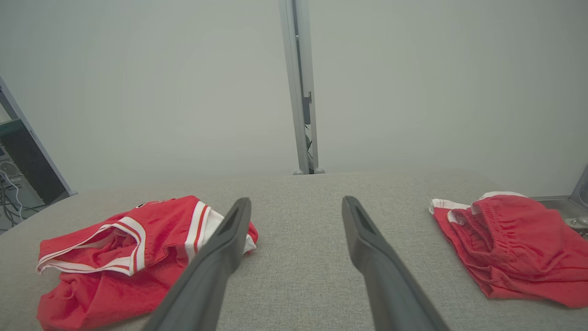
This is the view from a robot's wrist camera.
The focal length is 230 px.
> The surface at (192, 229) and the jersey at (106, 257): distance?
129mm
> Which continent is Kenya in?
Kenya is in Africa.
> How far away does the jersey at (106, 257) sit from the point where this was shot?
275mm
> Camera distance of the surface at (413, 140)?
732mm
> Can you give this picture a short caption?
Crumpled red clothes on a grey surface
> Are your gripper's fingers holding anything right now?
No, nothing is between them.
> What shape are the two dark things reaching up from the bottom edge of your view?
They are long and narrow, with rounded tips.
